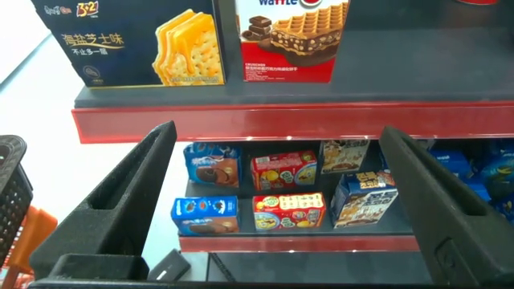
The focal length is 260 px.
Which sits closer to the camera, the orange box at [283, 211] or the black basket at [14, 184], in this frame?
Closer: the black basket

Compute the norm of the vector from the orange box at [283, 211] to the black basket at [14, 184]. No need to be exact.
Just about 41 centimetres.

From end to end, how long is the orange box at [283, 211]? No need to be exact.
14 centimetres or so.

